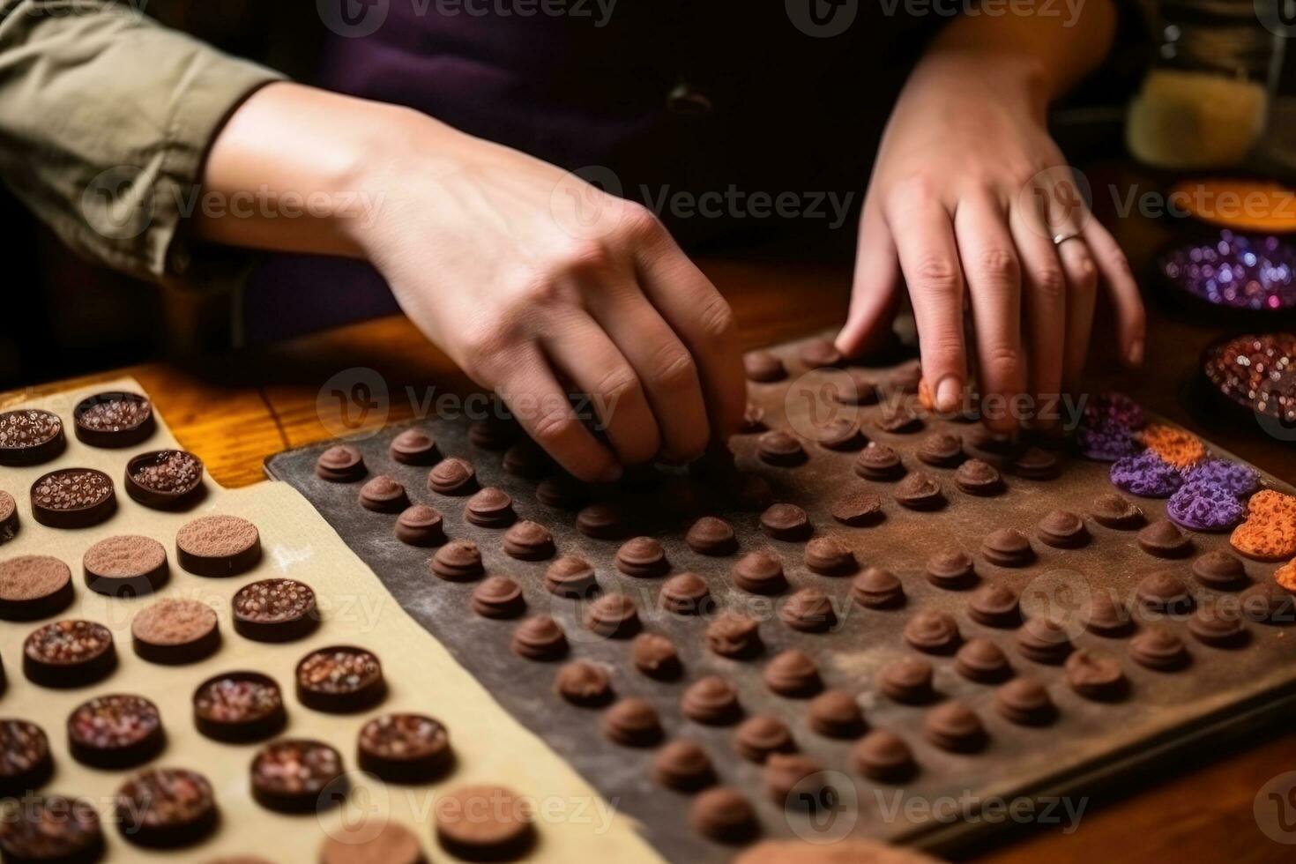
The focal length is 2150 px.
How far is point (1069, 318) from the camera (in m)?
0.917
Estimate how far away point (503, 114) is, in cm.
103.5
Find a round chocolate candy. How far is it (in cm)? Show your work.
Location: (115, 731)
Endpoints: (68, 734), (161, 728)
Size in pixels = sqrt((161 - 68)^2 + (734 - 728)^2) = 93 px
True size: about 3.0 cm
Depth = focal length * true size / size in pixels = 2150 * 3.0 / 93 = 69.4 cm
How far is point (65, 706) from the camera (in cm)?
71.0
